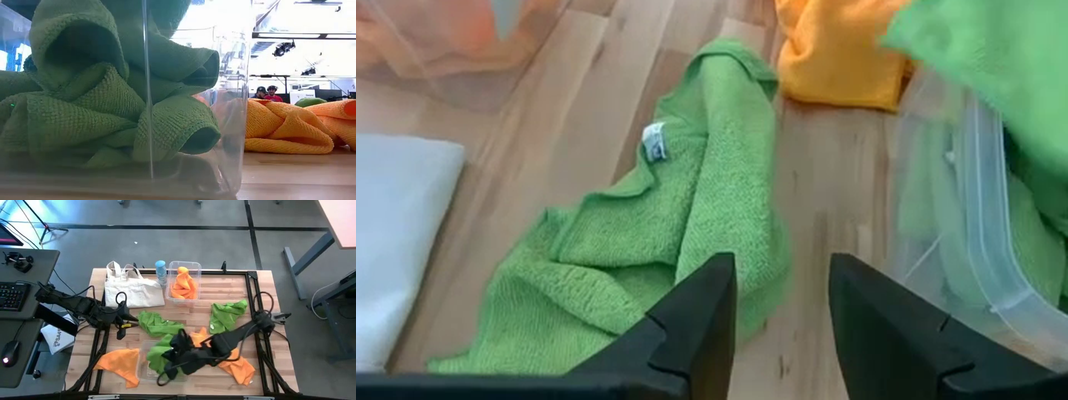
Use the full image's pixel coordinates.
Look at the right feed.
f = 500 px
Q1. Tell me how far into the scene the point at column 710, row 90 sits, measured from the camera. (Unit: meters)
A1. About 0.316m.

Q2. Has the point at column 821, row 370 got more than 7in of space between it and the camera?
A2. Yep.

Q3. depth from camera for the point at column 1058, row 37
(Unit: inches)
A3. About 7.7in.

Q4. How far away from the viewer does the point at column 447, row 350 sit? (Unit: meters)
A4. About 0.272m.

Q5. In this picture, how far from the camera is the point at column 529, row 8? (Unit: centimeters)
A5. About 33.3cm.

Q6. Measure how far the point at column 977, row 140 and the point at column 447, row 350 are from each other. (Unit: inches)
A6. About 10.9in.

